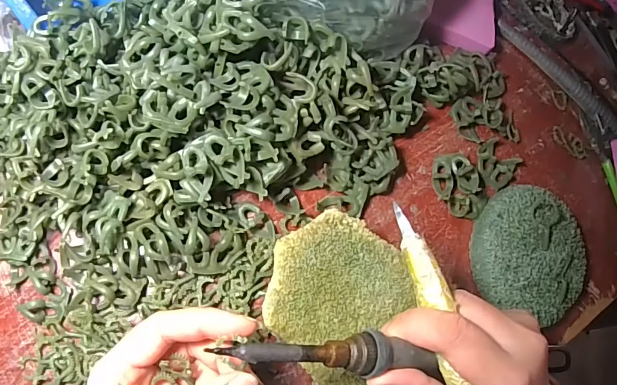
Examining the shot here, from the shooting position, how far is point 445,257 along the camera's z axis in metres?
0.32

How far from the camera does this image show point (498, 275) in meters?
0.30

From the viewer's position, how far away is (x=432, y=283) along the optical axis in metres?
0.23

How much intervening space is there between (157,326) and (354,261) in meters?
0.12

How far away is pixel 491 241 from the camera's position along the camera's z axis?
1.012 ft

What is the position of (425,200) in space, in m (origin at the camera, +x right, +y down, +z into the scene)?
(0.085, 0.004, 0.327)

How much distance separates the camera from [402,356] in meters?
0.21

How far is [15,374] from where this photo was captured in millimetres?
247

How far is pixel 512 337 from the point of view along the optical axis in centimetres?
20.6

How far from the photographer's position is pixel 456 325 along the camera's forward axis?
201mm

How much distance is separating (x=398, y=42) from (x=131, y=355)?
26.9 cm

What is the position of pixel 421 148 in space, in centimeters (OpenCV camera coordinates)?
(8.5, -3.5, 33.7)

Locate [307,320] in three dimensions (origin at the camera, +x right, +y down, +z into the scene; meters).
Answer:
(0.000, 0.071, 0.252)

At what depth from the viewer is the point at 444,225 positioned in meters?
0.33
